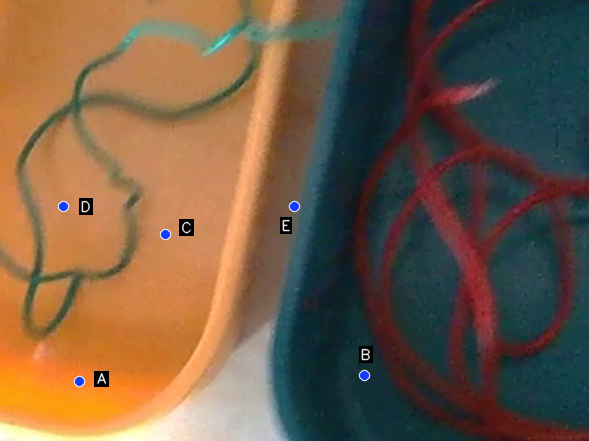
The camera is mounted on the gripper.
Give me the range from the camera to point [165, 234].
Around 299 millimetres.
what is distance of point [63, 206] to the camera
Around 309 millimetres.
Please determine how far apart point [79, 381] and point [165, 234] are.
Around 66 millimetres.
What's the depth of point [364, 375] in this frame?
Around 276 millimetres.
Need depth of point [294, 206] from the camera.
Around 300 millimetres.
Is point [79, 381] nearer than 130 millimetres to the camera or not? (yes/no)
No.
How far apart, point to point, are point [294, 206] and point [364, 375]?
Around 69 millimetres.
